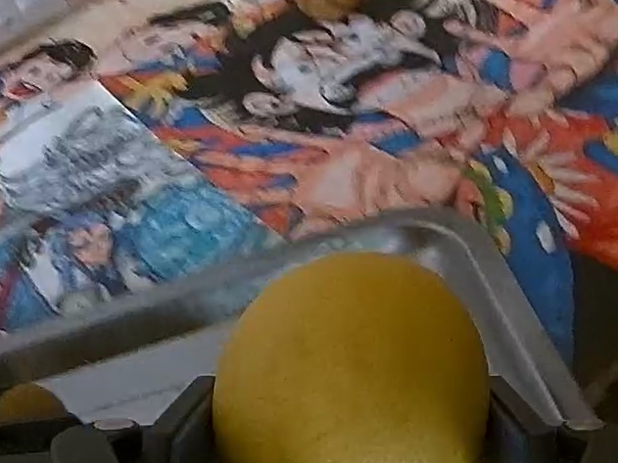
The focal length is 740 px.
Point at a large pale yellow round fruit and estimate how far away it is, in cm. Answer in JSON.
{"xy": [350, 401], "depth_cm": 10.9}
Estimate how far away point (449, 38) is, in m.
0.44
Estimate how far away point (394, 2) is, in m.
0.49
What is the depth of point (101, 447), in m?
0.09
